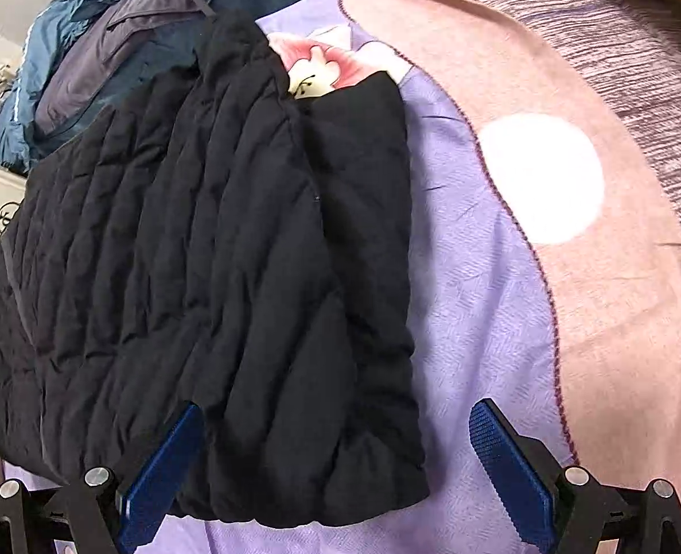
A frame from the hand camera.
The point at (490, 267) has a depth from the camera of 16.1cm.
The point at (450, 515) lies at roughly 13.8cm from the camera.
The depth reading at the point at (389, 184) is 15.0cm.
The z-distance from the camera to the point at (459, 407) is 15.2cm.
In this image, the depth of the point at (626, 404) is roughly 11.7cm.
